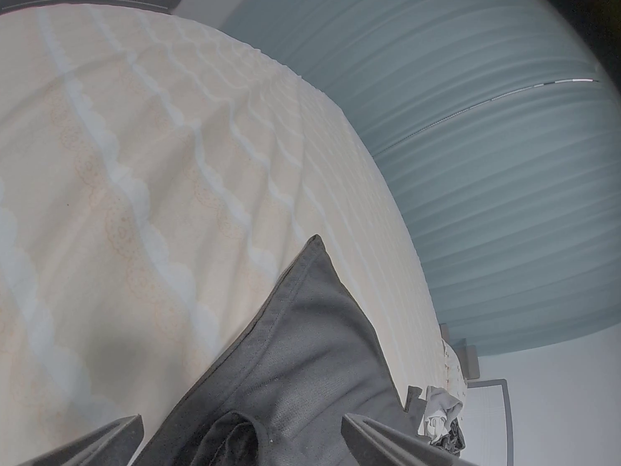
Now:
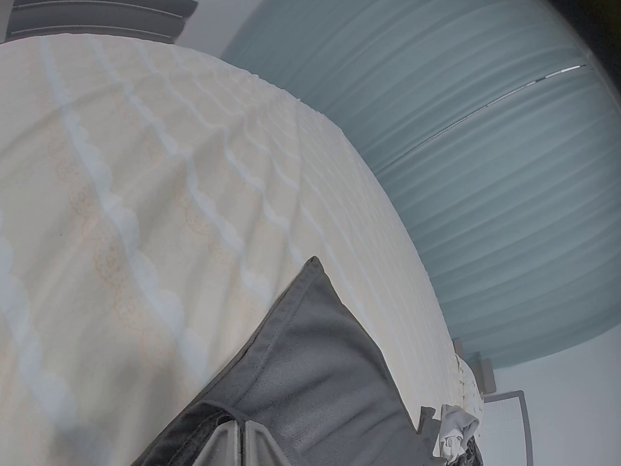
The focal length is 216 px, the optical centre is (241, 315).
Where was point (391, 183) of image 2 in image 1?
[388, 167]
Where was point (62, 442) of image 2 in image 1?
[77, 419]
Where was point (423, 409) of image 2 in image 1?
[411, 388]
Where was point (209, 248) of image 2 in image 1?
[218, 222]
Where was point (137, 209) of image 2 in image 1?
[147, 180]
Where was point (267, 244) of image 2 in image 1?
[271, 220]
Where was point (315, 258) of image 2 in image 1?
[317, 236]
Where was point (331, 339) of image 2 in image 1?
[330, 316]
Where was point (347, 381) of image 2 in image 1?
[343, 356]
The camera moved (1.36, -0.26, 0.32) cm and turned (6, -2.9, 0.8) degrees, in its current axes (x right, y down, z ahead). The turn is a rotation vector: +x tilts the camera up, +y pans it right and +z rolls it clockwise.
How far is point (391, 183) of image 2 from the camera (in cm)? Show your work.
In image 1: (388, 167)
Lens distortion: too large to triangulate
Estimated depth: about 105.7 cm
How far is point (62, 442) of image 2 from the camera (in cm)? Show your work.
In image 1: (77, 419)
Lens distortion: too large to triangulate
Estimated depth: about 7.5 cm
